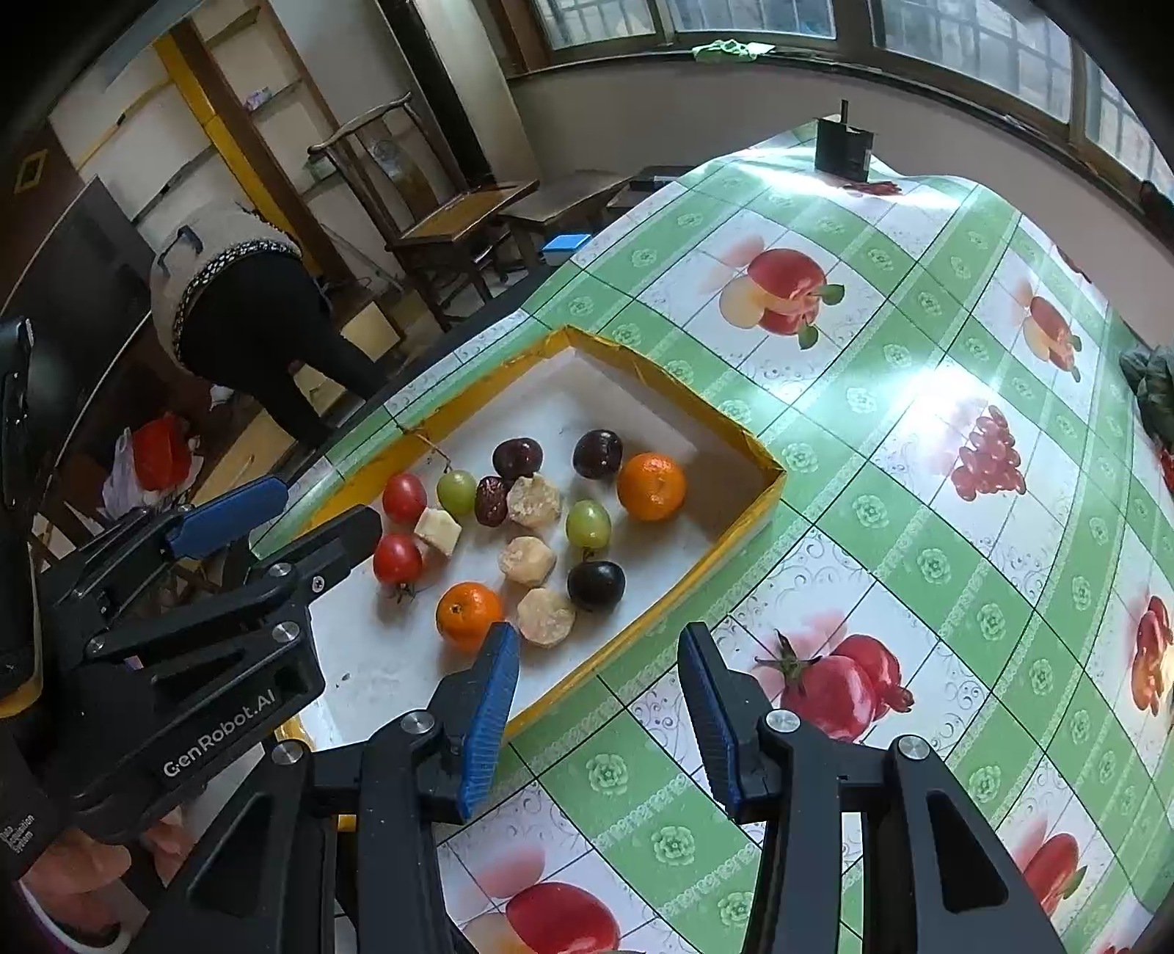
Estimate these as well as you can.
Pretend the robot grabs the red tomato at (405,498) and brings it to the orange at (650,485). Does the gripper carry it left or right in the frame?
right
Is the measured width of the orange at (650,485) above 9 cm?
no
